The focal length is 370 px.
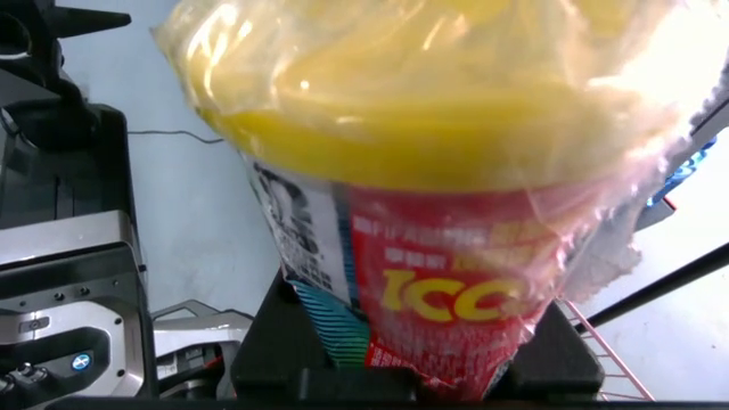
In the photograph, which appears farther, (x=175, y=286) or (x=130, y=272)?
(x=175, y=286)

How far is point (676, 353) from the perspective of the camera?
1091mm

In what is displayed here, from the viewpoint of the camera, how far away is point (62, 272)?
1.354 ft

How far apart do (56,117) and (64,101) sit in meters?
0.02

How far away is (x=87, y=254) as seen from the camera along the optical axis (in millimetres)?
422

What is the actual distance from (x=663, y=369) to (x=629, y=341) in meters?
0.10

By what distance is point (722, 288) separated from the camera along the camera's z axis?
1190 millimetres

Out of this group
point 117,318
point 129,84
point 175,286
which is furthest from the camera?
point 129,84

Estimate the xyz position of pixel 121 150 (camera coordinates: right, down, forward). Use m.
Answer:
(-0.337, -0.074, 0.514)

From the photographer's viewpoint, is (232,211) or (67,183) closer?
(67,183)

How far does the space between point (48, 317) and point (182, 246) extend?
2.767ft

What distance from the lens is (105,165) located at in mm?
491

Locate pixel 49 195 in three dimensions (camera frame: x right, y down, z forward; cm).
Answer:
(-38.5, -1.0, 45.2)

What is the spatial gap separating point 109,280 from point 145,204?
38.10 inches

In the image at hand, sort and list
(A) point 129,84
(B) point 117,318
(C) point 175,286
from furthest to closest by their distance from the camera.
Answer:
(A) point 129,84, (C) point 175,286, (B) point 117,318

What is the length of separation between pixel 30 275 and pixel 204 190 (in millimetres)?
929

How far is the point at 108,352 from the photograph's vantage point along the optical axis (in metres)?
0.39

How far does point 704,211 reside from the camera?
1.23 meters

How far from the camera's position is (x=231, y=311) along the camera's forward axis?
3.043ft

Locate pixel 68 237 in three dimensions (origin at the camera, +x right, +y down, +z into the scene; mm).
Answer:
(-339, 39, 423)

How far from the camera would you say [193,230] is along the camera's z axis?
1.23 m

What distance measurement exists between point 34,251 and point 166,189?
962mm
